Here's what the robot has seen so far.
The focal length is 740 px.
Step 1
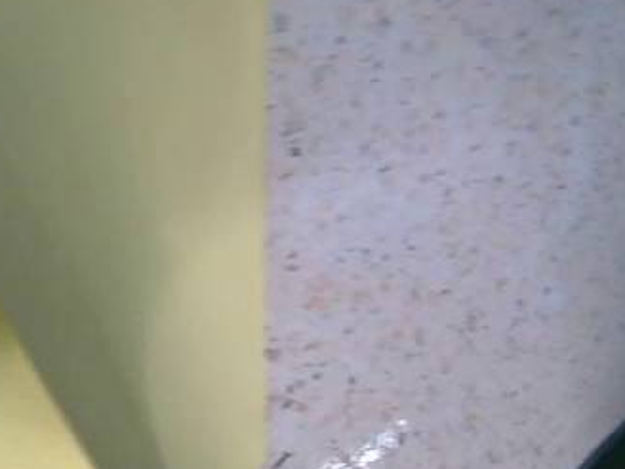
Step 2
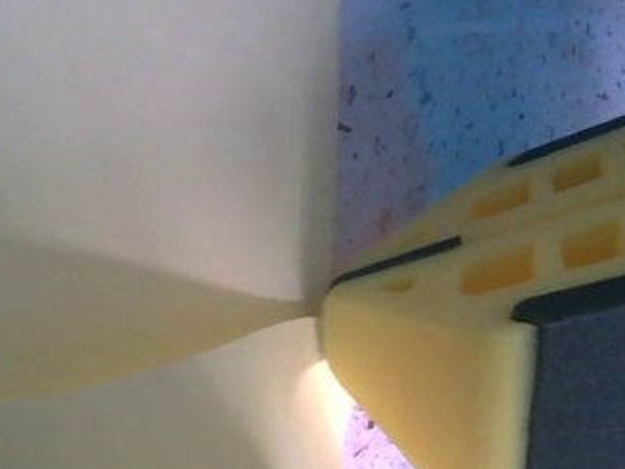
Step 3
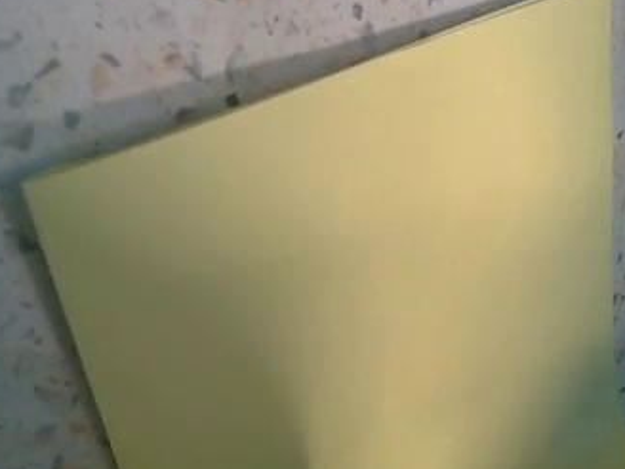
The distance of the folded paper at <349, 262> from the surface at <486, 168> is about 3 centimeters.
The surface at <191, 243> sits 8 centimeters from the camera.
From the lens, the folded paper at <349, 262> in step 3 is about 9 centimeters away.
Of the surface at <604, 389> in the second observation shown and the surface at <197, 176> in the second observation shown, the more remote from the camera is the surface at <197, 176> in the second observation shown.
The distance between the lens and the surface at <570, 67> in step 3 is 12 centimeters.
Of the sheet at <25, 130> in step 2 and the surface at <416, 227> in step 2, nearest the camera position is the sheet at <25, 130> in step 2.
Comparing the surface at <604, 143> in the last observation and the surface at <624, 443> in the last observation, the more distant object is the surface at <624, 443> in the last observation.
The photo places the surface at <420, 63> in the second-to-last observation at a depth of 13 centimeters.
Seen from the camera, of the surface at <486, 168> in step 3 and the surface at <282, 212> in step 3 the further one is the surface at <486, 168> in step 3.
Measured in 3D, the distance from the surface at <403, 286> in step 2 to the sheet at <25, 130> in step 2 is 5 centimeters.
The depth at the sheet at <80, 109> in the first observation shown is 12 centimeters.
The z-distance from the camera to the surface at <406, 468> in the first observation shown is 21 centimeters.
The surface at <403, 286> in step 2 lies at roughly 10 centimeters from the camera.
